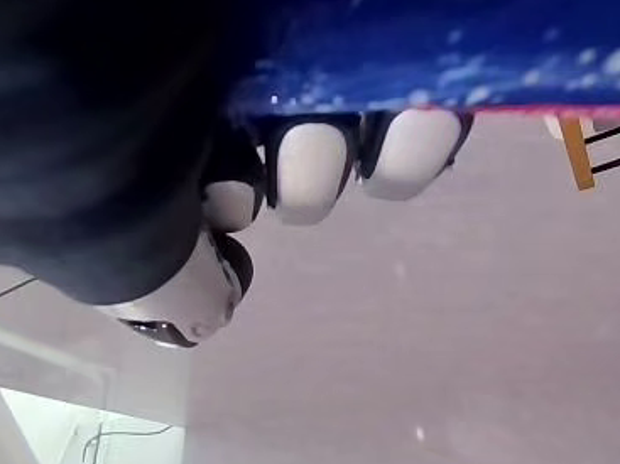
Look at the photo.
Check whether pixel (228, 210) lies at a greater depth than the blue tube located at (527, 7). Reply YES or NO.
YES
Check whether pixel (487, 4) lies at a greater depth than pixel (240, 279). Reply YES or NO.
NO
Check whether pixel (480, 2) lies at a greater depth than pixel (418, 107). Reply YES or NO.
NO
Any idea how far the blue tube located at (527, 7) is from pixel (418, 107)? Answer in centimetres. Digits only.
2.5
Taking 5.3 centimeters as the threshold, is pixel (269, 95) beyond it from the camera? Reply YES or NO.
YES
